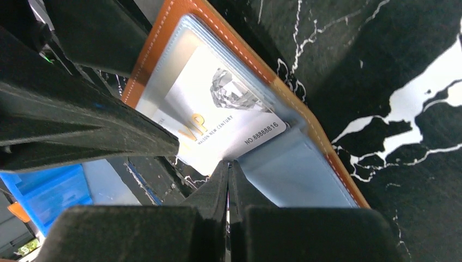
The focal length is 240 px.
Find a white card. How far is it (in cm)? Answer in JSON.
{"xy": [220, 121], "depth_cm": 12.5}
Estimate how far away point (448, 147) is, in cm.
8.3
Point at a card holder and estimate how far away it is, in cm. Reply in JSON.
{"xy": [299, 174], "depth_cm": 12.1}
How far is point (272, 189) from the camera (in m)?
0.136
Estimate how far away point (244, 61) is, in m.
0.101
